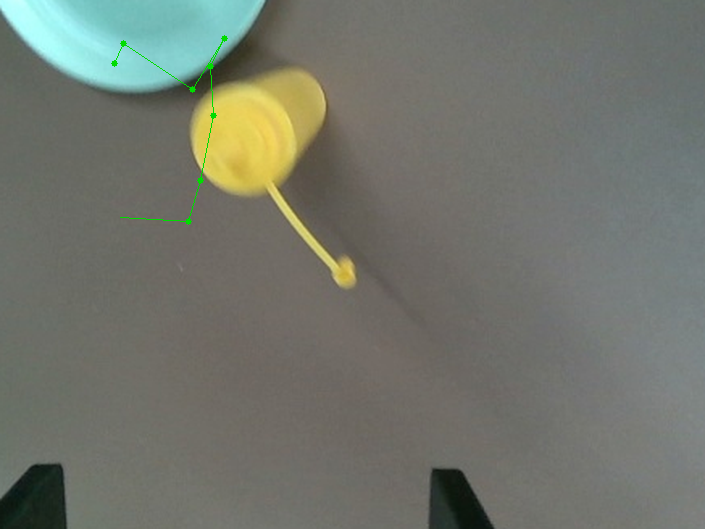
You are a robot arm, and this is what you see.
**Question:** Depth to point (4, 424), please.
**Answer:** 20.5 inches

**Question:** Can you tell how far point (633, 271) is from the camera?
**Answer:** 16.7 inches

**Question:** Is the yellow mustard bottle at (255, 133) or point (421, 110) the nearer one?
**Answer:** the yellow mustard bottle at (255, 133)

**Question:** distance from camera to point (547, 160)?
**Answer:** 15.9 inches

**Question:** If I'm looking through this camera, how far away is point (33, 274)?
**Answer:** 18.4 inches

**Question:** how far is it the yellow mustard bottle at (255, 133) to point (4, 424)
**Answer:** 16.4 inches

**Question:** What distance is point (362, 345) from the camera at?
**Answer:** 18.1 inches

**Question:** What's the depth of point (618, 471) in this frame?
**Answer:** 18.8 inches

